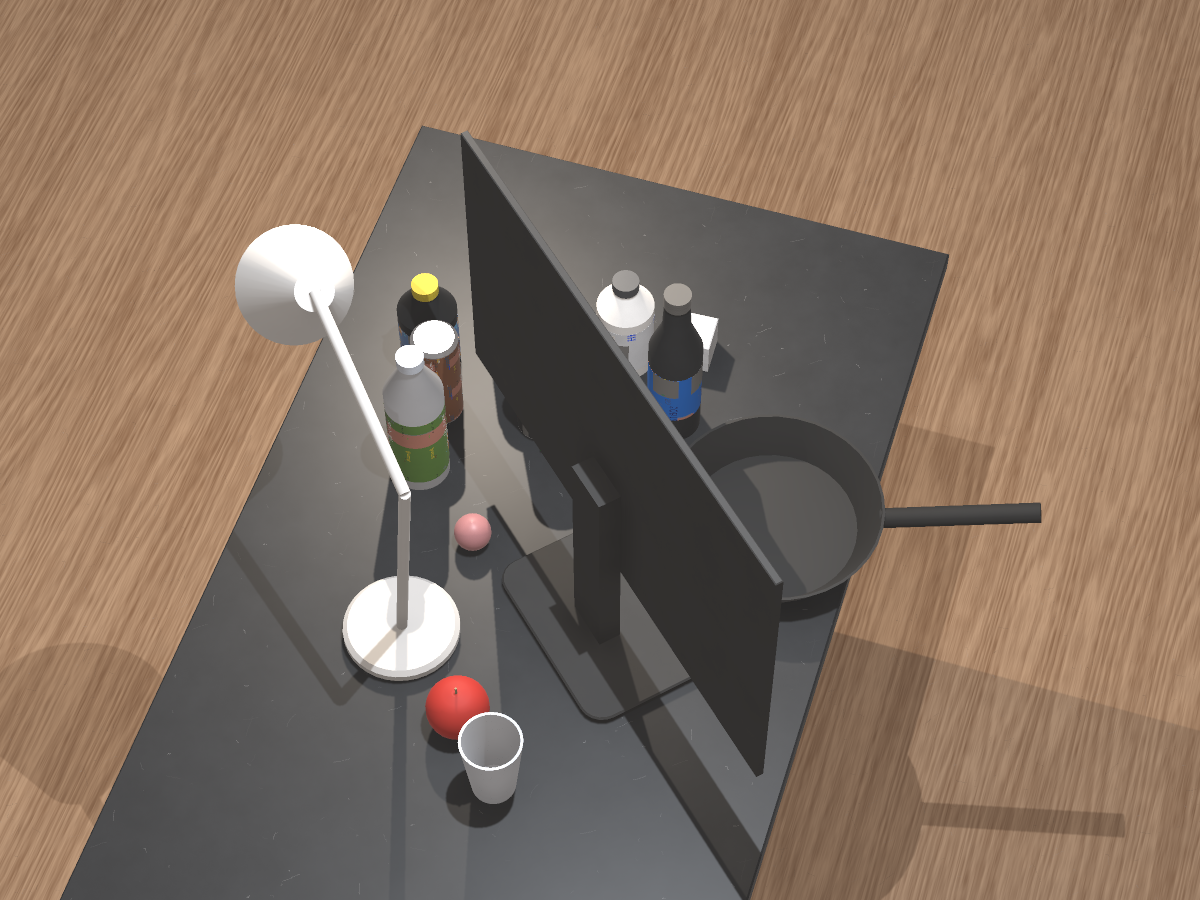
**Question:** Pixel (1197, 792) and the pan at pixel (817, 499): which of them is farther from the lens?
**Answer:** Pixel (1197, 792)

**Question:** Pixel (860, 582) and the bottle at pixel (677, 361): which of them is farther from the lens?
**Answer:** Pixel (860, 582)

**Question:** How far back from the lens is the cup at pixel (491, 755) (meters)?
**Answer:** 2.75 m

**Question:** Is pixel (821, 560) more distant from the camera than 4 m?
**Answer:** Nope

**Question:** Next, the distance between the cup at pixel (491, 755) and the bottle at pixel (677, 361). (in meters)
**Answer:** 0.47 m

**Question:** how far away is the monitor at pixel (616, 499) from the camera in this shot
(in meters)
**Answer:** 2.61 m

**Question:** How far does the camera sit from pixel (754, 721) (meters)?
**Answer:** 2.53 m

